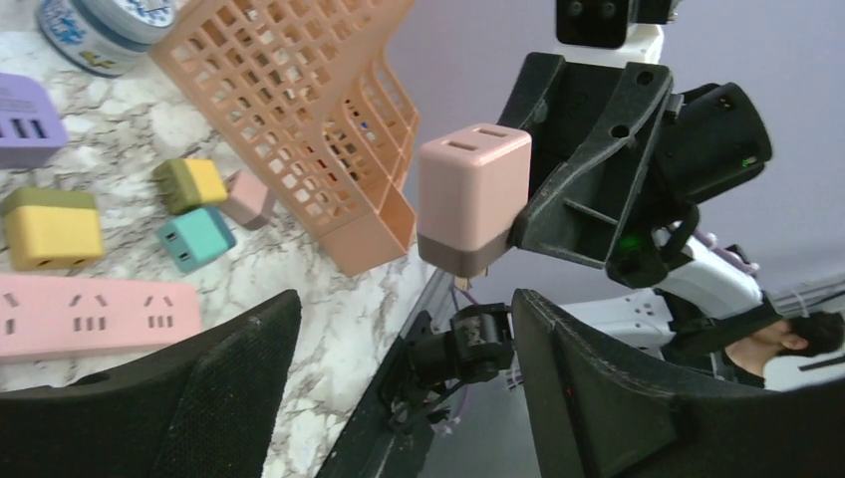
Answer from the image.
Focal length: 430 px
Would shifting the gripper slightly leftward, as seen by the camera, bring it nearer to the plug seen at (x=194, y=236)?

Yes

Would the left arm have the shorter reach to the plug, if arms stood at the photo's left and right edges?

Yes

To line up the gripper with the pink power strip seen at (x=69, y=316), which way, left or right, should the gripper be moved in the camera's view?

Left

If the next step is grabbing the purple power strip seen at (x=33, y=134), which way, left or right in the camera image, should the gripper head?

Left

